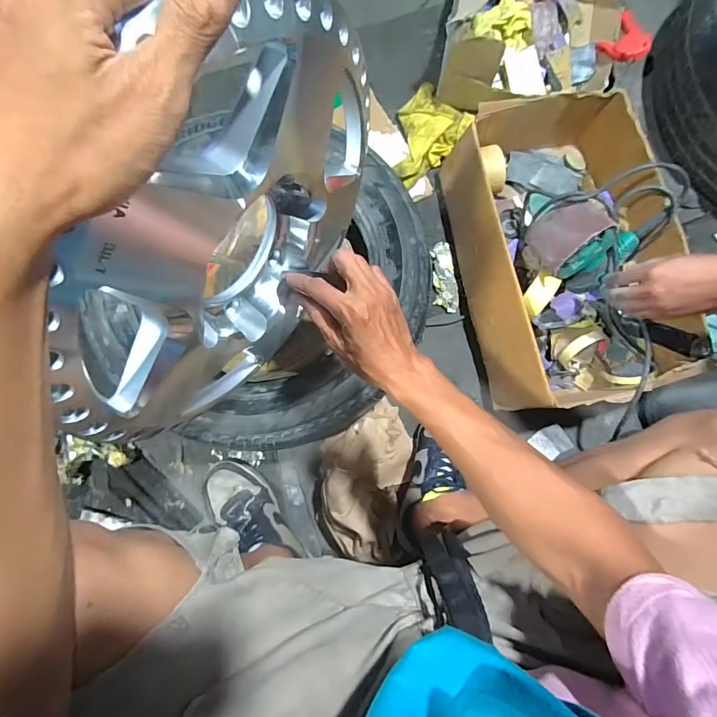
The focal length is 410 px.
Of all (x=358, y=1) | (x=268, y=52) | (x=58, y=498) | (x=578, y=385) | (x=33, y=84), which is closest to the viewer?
(x=33, y=84)

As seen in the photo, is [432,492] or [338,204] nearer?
[338,204]

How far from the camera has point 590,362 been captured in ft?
2.309

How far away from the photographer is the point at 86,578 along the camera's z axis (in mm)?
241

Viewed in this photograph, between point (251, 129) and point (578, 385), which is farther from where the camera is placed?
point (578, 385)

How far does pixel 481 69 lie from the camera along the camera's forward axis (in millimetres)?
680

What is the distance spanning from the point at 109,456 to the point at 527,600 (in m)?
0.664

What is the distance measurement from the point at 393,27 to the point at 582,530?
96.6 centimetres

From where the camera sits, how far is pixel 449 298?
29.51 inches

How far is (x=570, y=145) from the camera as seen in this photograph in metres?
0.786

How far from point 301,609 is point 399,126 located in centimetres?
80.7

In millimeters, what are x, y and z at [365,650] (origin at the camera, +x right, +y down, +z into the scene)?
(6, 261, 363)

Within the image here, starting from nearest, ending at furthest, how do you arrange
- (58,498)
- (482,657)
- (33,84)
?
(33,84) → (58,498) → (482,657)

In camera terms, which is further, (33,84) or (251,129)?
(251,129)

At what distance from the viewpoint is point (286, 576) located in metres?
0.377

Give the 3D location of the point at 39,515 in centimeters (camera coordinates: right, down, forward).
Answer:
(-13.7, 6.7, 17.4)

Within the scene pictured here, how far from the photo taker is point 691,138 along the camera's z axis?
0.706 m

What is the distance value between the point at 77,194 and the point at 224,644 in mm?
305

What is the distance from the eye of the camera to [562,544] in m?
0.331

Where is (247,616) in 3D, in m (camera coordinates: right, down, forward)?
(-0.088, 0.204, 0.321)

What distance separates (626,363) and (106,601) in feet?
2.589

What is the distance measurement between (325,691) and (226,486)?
1.360ft

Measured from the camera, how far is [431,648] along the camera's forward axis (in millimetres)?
312
